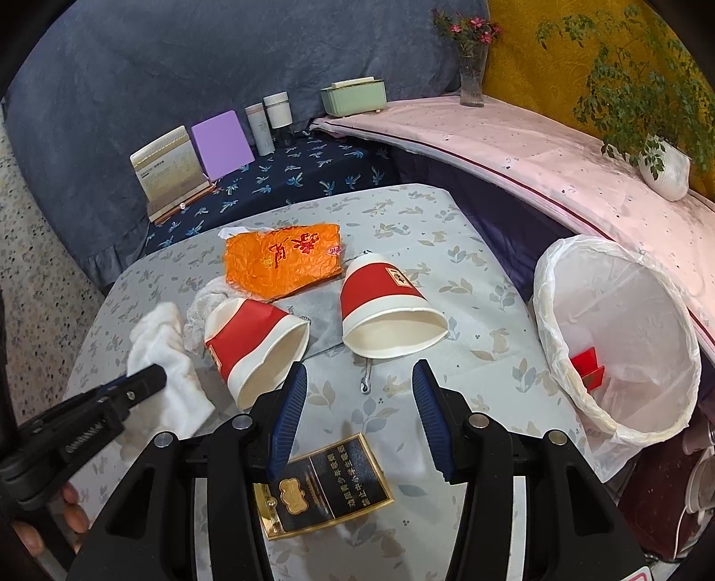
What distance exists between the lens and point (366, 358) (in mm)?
225

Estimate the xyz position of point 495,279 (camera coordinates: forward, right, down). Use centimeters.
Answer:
(25.9, 13.9, -2.1)

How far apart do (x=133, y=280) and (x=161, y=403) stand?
0.411 metres

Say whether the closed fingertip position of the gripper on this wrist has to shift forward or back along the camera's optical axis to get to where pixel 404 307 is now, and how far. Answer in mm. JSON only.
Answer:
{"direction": "forward", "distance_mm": 60}

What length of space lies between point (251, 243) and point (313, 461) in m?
0.231

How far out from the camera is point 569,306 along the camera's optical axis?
0.321 m

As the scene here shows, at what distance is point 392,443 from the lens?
175 millimetres

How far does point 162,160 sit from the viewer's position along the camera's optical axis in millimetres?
622

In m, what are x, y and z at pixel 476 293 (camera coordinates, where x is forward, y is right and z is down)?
(0.251, 0.113, -0.007)

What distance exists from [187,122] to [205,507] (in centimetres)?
100.1

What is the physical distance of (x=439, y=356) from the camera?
0.703 ft

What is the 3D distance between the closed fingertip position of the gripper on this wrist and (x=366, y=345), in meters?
0.082

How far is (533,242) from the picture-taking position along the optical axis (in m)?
0.517

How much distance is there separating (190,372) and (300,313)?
0.128 metres

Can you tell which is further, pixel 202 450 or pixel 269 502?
pixel 269 502

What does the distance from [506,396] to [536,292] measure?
4.22 inches

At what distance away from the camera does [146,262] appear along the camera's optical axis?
0.436m

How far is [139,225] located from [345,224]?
795mm

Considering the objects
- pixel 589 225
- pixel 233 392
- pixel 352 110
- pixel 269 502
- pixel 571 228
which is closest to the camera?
pixel 269 502

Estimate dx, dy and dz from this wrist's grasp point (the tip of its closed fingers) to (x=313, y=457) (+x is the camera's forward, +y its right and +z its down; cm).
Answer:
(3.5, -3.2, 7.0)

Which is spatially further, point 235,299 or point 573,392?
point 235,299

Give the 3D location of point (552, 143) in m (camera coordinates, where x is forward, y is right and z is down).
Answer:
(0.465, 0.465, -0.378)

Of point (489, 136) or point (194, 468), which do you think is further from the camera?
point (489, 136)

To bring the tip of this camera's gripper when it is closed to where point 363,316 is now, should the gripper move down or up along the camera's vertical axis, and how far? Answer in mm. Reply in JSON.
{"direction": "up", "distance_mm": 26}

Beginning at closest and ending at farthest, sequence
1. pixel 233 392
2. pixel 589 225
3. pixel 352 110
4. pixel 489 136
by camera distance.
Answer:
1. pixel 233 392
2. pixel 589 225
3. pixel 489 136
4. pixel 352 110

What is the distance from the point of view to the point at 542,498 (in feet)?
0.157

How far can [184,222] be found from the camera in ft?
1.860
